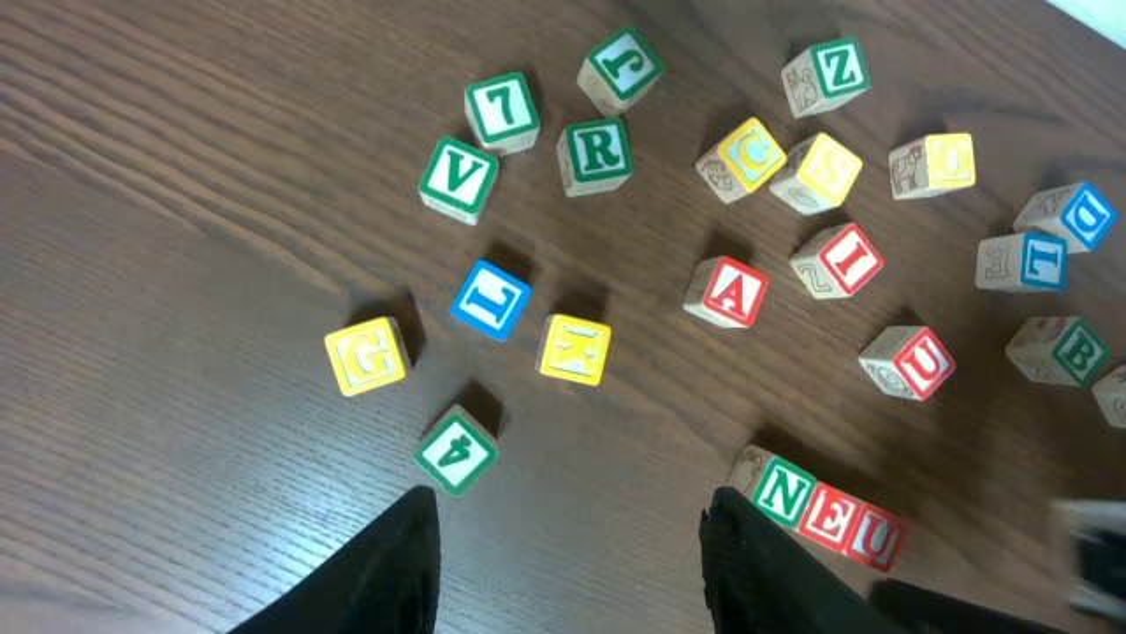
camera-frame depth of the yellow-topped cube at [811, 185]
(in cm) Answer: 30.1 cm.
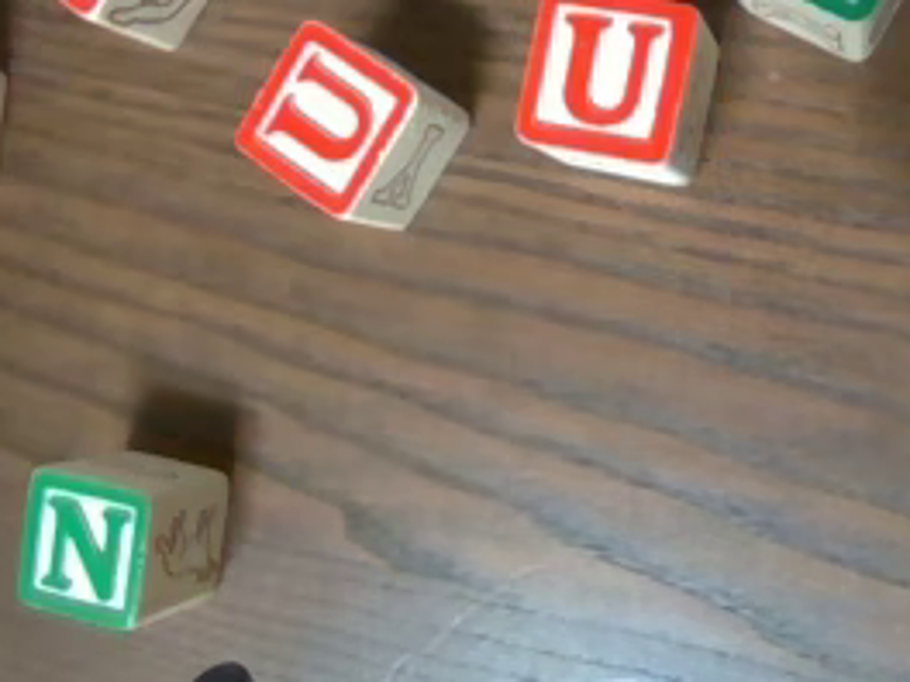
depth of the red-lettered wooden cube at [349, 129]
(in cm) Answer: 21.8 cm.
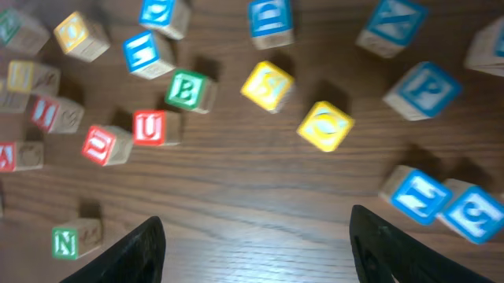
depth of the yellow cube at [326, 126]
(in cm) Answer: 19.3 cm.
